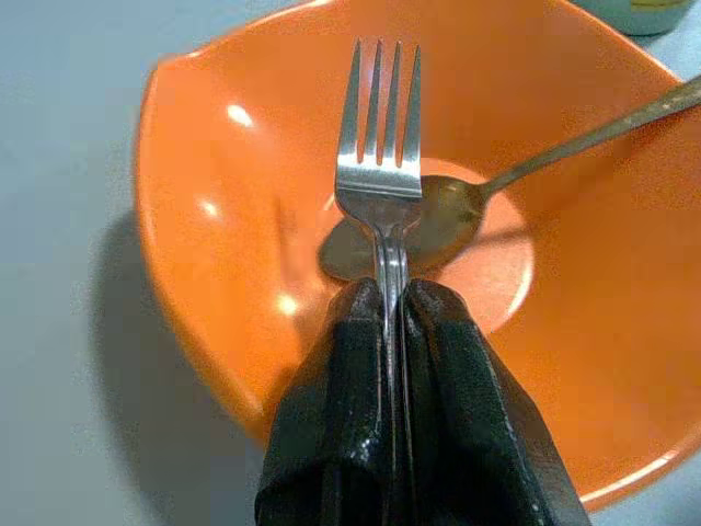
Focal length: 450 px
the fork at pixel x=379, y=164 camera range	14.1 cm.
camera range to pixel x=164, y=63	14.0 cm.
camera depth of pixel x=222, y=229	14.1 cm.
pixel x=525, y=35 z distance from camera	17.5 cm.
pixel x=622, y=86 camera range	16.4 cm.
dist the fork at pixel x=379, y=164 to pixel x=164, y=63	7.5 cm.
